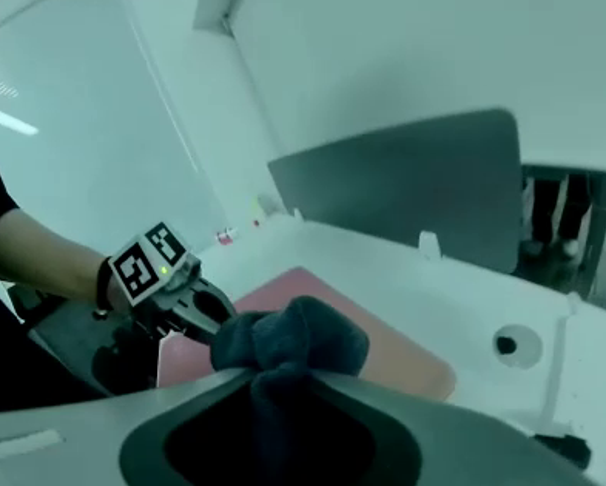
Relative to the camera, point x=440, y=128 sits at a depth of 28.2 centimetres.
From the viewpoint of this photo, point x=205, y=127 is 85.4 centimetres away.
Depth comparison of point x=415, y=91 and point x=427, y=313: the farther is point x=415, y=91.
